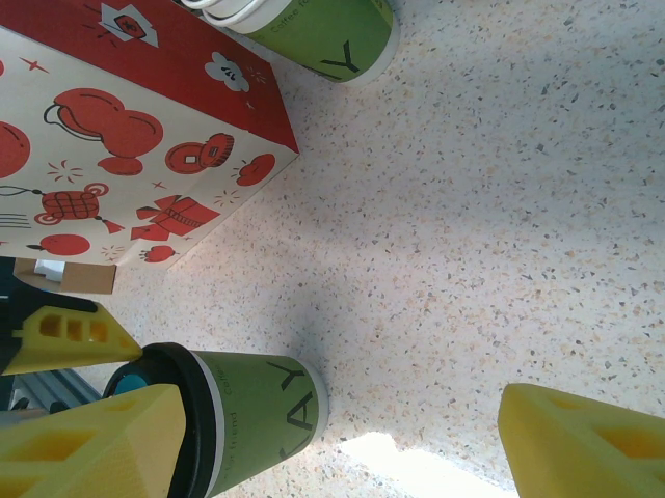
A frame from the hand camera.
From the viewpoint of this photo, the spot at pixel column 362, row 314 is 0.267 m away.
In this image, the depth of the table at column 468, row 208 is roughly 0.232 m.
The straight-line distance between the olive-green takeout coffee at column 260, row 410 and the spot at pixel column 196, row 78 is 0.216 m.
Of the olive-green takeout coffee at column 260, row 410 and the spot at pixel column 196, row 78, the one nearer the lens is the olive-green takeout coffee at column 260, row 410.
